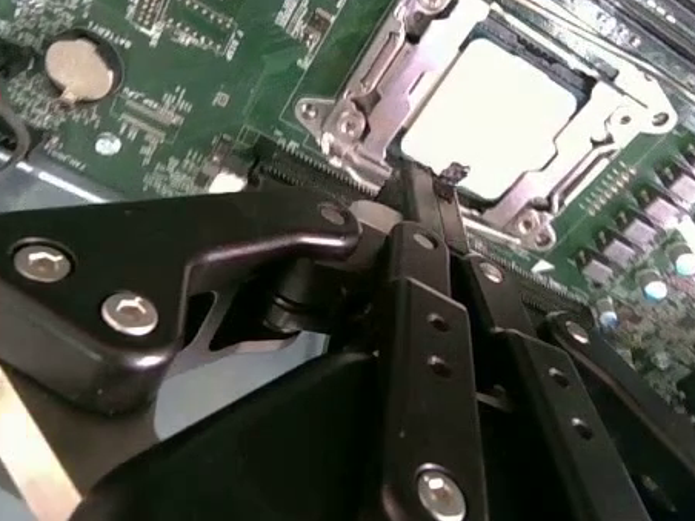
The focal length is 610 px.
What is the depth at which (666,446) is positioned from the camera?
0.314 ft

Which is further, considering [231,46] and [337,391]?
[231,46]

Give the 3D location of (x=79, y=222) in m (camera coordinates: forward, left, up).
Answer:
(0.082, 0.036, 0.005)

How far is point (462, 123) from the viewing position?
0.595 ft

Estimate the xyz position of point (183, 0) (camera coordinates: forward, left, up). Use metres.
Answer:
(0.173, 0.047, 0.075)

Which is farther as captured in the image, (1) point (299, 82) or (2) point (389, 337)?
(1) point (299, 82)

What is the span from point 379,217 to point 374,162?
6.8 centimetres

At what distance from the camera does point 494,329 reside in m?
0.105

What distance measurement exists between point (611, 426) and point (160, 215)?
82mm

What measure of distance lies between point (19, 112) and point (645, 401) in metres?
0.200

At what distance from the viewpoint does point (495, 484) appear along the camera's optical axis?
0.079 meters

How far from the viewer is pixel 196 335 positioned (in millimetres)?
96

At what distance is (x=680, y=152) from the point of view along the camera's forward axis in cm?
19.1

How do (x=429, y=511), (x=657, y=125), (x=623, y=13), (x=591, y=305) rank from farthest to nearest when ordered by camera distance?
1. (x=591, y=305)
2. (x=657, y=125)
3. (x=623, y=13)
4. (x=429, y=511)

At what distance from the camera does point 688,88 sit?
17.7 centimetres

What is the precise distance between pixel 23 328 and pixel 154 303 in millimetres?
14

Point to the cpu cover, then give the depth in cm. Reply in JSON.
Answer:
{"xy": [395, 43], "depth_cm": 16.9}

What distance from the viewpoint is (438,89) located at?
17.5 centimetres
